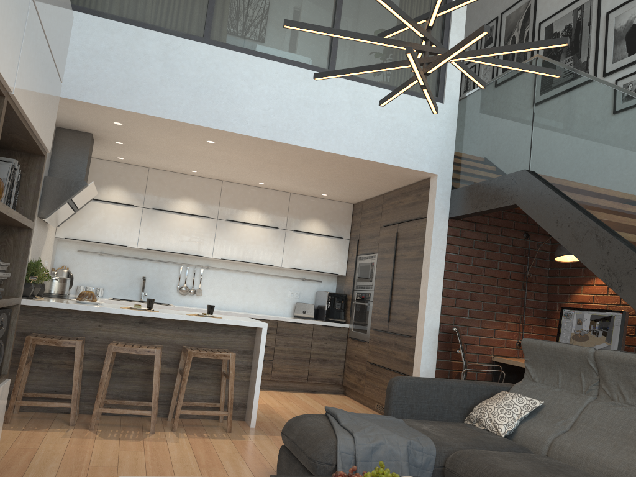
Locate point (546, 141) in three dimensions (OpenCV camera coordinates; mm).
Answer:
(1728, -734, 4158)

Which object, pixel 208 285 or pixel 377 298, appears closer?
pixel 377 298

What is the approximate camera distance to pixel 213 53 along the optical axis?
4621 millimetres

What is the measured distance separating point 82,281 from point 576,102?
539cm

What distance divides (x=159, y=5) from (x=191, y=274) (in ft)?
10.7

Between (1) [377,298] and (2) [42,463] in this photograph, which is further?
(1) [377,298]

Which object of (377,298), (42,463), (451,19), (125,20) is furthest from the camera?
(377,298)

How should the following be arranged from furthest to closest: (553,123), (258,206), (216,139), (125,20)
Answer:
(258,206), (216,139), (125,20), (553,123)

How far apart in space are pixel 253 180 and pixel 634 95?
4.07m

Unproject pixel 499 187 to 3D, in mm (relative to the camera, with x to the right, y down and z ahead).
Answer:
(1501, -425, 4565)

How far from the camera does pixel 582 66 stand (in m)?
5.50

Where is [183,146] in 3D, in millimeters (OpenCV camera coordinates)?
(-1286, -882, 5266)

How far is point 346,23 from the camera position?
201 inches

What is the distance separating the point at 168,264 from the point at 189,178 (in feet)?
3.54

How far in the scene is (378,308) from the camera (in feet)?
19.8

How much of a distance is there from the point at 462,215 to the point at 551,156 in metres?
1.11

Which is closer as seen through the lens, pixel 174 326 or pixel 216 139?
pixel 174 326

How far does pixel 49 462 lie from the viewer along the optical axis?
10.3 feet

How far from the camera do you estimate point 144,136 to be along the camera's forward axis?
509cm

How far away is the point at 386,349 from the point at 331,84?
2.72m

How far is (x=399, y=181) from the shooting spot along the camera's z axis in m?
5.67

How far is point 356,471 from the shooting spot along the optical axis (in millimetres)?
2649

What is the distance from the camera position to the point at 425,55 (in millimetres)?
2272
